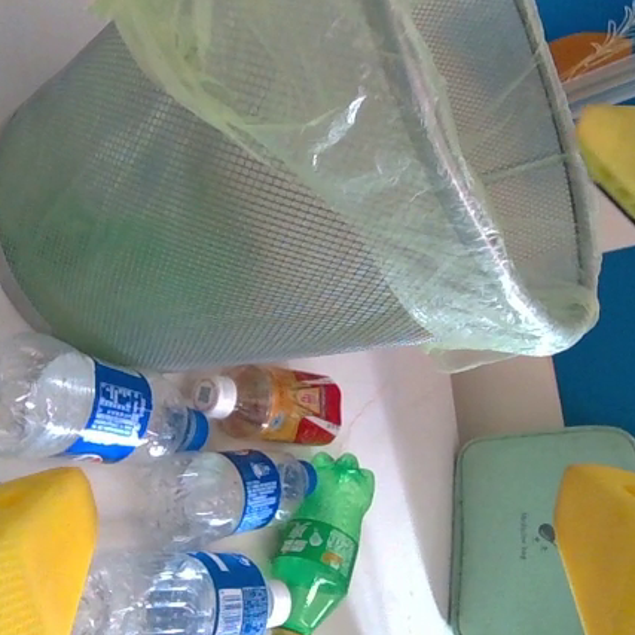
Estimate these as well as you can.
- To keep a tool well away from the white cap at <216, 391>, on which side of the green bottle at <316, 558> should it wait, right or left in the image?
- right
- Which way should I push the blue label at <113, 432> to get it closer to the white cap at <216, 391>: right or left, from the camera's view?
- right
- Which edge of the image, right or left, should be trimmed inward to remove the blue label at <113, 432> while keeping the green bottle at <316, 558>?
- left
